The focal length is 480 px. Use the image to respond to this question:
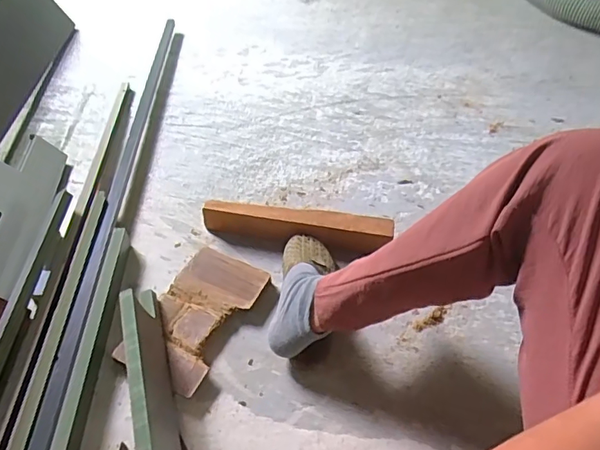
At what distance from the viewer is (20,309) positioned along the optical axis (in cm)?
68.8

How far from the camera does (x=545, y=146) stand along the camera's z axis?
440 mm

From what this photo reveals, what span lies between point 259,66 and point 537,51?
2.676 ft

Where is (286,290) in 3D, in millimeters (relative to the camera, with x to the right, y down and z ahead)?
(-18, 89, 650)

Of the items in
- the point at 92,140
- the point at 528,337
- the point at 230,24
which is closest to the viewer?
the point at 528,337

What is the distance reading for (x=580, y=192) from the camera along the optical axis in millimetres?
410

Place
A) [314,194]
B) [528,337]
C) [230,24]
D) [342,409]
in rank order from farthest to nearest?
[230,24]
[314,194]
[342,409]
[528,337]

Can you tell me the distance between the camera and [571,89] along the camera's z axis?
3.990 ft

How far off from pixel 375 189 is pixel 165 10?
921 millimetres

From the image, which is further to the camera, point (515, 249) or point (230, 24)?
point (230, 24)

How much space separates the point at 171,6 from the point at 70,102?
523mm

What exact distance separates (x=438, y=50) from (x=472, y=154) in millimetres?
463

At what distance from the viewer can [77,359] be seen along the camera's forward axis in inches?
24.77

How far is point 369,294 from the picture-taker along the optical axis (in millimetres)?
547

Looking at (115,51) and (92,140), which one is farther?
(115,51)

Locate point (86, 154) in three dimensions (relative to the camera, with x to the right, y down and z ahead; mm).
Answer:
(-435, -144, 969)

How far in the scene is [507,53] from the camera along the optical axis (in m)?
1.340

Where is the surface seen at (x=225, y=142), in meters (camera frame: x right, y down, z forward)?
(-0.159, -0.176, 1.009)

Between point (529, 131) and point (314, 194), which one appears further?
point (529, 131)

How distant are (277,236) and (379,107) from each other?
1.616 feet

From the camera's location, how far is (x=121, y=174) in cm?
90.9

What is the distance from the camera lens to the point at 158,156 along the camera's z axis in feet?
3.208

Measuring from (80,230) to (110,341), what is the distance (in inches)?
8.99
